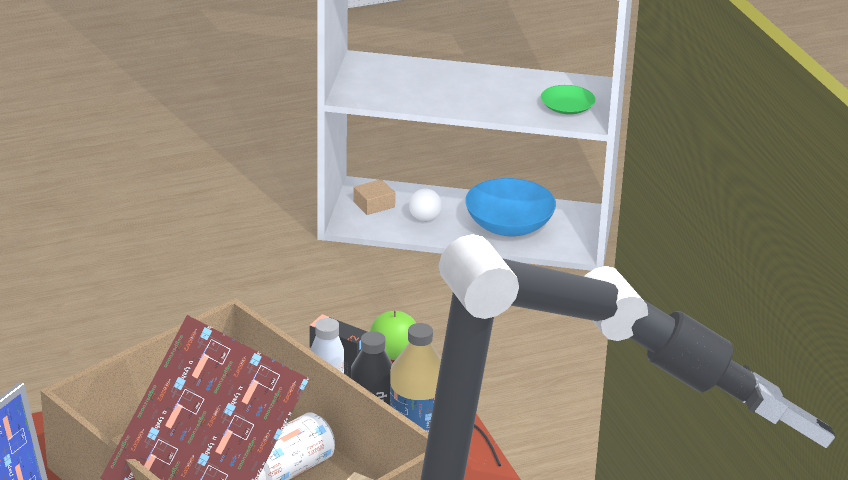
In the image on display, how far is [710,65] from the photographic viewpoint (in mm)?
2578

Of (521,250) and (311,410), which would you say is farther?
(521,250)

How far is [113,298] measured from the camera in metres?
4.070

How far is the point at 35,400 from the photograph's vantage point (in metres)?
3.797

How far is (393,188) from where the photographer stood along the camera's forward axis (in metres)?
4.408

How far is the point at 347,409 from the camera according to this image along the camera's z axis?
2594 mm

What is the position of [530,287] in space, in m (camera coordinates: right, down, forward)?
(0.106, 0.047, 2.086)

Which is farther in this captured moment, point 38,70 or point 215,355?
point 38,70

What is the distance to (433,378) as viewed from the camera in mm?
2544

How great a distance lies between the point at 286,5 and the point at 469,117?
46.83 inches

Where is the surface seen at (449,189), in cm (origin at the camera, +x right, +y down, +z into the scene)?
(5.3, -10.6, 441.1)

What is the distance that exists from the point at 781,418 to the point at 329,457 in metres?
0.589

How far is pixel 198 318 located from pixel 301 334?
1.315 metres

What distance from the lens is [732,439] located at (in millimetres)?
2711

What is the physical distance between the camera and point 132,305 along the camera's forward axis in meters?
4.052

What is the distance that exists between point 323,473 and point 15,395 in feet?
1.399

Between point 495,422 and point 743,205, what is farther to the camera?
point 495,422
